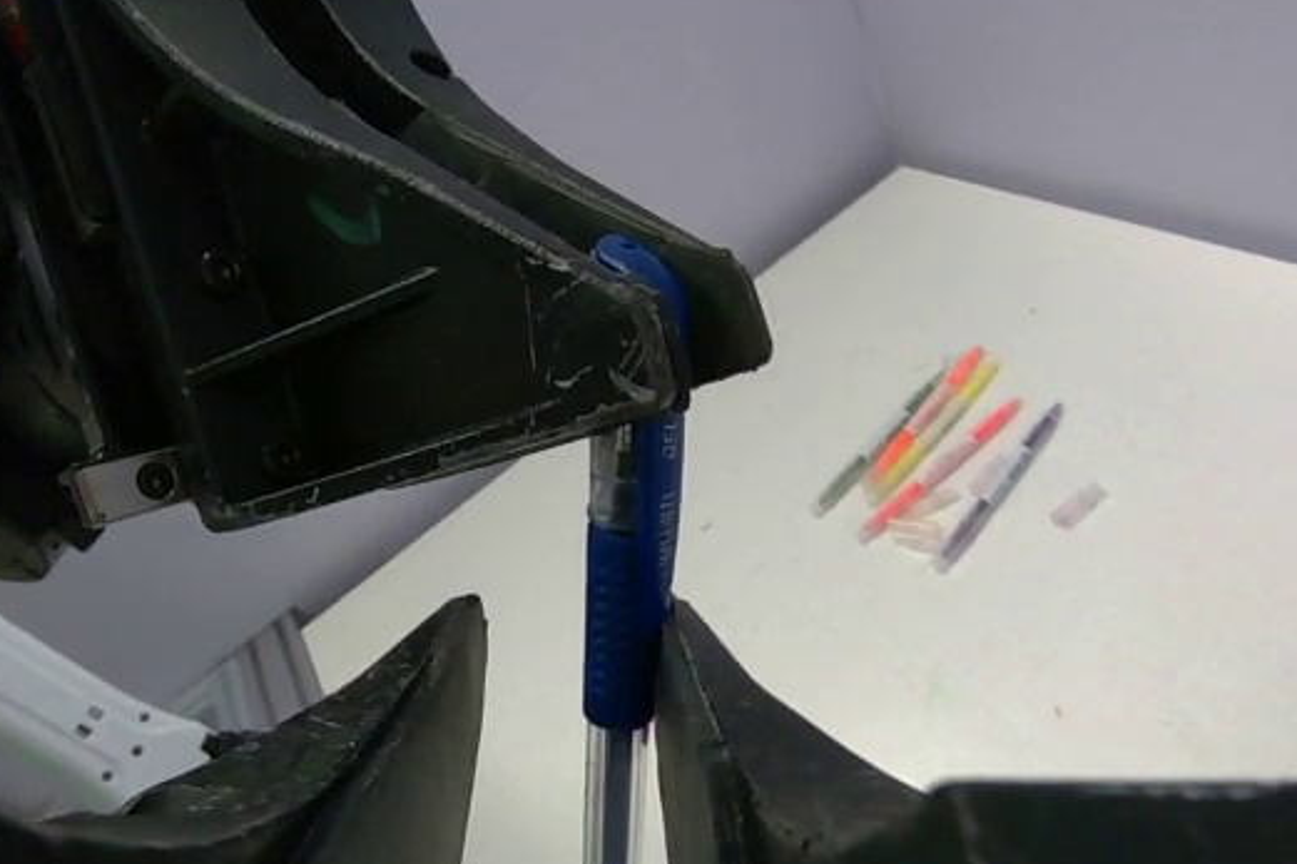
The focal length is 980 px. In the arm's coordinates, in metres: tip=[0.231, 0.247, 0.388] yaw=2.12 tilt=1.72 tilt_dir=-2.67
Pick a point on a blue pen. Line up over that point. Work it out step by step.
Blue pen: pixel (638, 464)
Going straight down, the gripper lands at: (564, 619)
Gap right in the image ≈ 0.025 m
Gap up in the image ≈ -0.006 m, after correcting for the viewing angle (in raw pixels, the point is above the landing spot)
Image right, in the arm's axes = (cos(yaw), sin(yaw)) = (cos(2.12), sin(2.12)) = (-0.522, 0.853)
Image up, in the arm's axes = (-sin(yaw), cos(yaw)) = (-0.853, -0.522)
Move = gap right × image right + gap up × image up = 0.025 × (-0.522, 0.853) + (-0.006) × (-0.853, -0.522) = (-0.008, 0.024) m
Goal = tip + move = (0.231, 0.247) + (-0.008, 0.024) = (0.223, 0.271) m
Distance to move = √((-0.008)² + 0.024²) = 0.025 m
Already lined up (within 0.02 m)? 0.025 ≥ 0.02, so no
